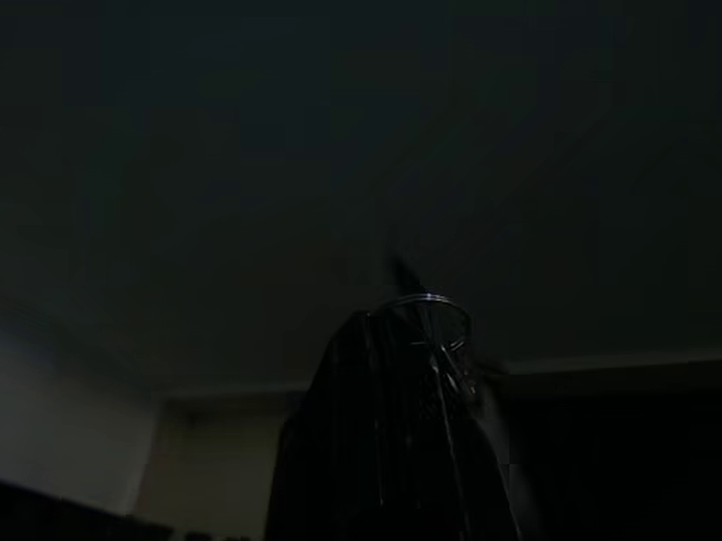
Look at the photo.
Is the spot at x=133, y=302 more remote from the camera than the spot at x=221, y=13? yes
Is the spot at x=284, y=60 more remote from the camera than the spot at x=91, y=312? no
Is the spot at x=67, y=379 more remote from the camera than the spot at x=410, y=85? yes
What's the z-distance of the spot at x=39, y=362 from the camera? Estimated at 29.1 in.
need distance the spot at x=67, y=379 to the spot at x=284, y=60 ~24.2 in
